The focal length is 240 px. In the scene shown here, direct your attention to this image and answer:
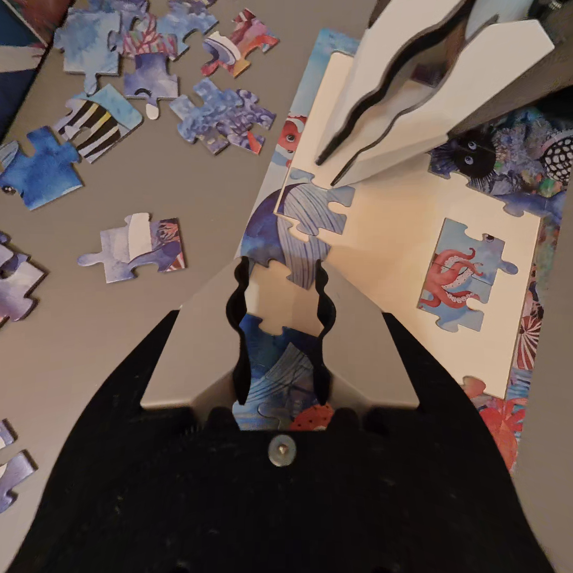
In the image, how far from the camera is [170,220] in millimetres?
156

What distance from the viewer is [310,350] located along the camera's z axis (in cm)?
15.5

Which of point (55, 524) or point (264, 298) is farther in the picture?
point (264, 298)

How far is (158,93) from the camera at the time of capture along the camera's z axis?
0.164m

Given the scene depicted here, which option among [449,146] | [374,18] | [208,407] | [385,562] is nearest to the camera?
[385,562]

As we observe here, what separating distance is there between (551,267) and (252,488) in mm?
245

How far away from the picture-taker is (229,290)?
0.105m

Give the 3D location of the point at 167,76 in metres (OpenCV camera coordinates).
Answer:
(-0.082, -0.144, 0.165)

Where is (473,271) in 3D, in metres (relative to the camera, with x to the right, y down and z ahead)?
(0.132, -0.010, 0.170)

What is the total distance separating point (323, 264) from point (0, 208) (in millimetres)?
199

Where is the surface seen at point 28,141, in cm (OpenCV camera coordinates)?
(-16.5, -9.3, 15.4)

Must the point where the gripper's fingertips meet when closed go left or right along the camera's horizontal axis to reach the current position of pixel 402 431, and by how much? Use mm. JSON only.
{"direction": "right", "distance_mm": 28}

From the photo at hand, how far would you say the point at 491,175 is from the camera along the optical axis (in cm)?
18.0

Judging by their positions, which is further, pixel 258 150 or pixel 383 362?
pixel 258 150

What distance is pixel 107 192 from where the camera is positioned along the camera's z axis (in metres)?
0.155

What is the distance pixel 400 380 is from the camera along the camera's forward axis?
2.70 inches

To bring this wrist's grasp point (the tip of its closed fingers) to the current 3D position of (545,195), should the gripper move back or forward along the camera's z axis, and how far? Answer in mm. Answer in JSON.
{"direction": "forward", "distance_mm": 29}

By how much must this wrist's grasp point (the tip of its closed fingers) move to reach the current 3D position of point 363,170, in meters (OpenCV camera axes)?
(0.047, -0.056, -0.006)

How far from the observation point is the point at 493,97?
10.8 cm

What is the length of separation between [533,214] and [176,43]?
28.8 cm

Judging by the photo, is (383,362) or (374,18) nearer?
(383,362)

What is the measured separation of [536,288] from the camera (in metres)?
0.173

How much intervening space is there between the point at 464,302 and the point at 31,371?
276 millimetres

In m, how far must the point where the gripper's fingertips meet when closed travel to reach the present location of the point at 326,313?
0.056

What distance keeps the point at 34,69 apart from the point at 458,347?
0.334 meters

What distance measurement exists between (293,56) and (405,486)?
246mm

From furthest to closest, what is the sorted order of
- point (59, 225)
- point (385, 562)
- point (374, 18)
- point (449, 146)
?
point (449, 146) > point (59, 225) > point (374, 18) > point (385, 562)
